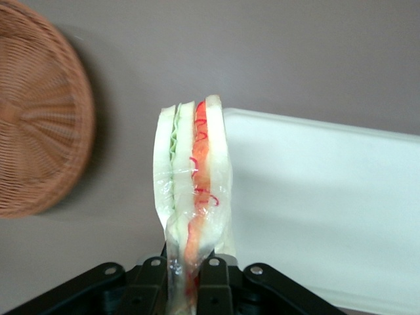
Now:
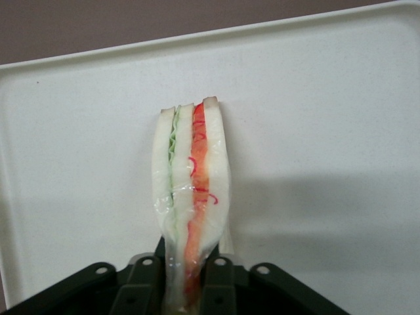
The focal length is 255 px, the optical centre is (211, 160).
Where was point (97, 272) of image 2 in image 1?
on the gripper
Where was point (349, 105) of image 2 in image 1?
out of view
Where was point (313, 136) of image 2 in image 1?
[398, 199]
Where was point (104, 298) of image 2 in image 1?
on the gripper
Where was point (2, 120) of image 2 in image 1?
hidden
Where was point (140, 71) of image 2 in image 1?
[315, 135]
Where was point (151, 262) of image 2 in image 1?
on the gripper
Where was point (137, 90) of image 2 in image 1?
[309, 145]
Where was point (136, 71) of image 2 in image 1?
[313, 134]
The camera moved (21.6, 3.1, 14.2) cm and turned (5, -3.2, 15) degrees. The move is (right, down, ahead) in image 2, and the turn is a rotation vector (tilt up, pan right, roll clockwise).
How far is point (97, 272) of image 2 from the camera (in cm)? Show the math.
Match in image 1: it moves with the camera, so can't triangulate
Depth ≈ 10.7 cm
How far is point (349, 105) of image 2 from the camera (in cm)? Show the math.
Match in image 1: out of view, so can't triangulate
Depth ≈ 19.8 cm
